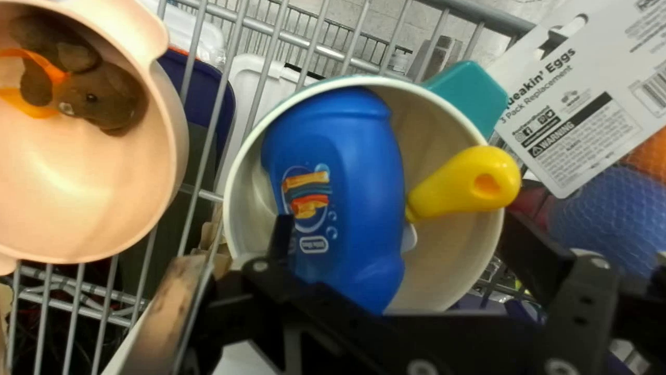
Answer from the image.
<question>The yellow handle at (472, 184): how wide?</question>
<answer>2.4 centimeters.</answer>
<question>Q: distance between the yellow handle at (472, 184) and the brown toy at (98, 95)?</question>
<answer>17.2 centimeters.</answer>
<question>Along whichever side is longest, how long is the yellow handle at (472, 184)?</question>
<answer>4.4 centimeters.</answer>
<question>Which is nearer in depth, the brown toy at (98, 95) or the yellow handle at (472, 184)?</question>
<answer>The yellow handle.</answer>
